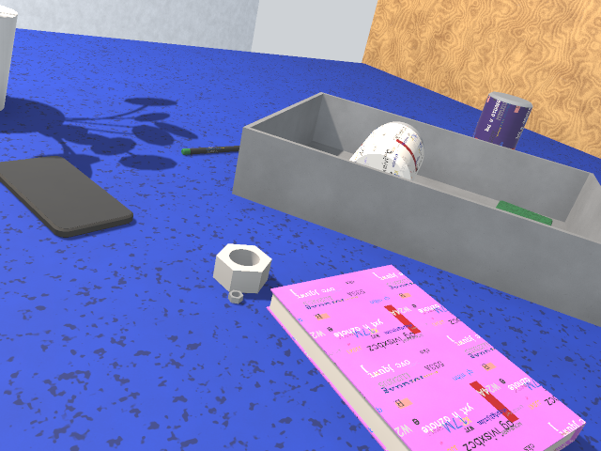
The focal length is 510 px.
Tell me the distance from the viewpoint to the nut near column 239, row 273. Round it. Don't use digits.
fifteen inches
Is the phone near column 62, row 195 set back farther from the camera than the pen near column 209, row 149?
no
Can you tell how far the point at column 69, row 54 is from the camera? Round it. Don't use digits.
thirty-six inches
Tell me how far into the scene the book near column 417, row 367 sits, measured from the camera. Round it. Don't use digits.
thirteen inches
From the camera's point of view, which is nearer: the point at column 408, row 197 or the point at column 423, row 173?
the point at column 408, row 197
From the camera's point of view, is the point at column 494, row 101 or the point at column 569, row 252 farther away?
the point at column 494, row 101
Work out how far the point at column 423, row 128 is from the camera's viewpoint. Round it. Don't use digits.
twenty-eight inches
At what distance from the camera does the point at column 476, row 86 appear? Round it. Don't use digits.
fifty-two inches
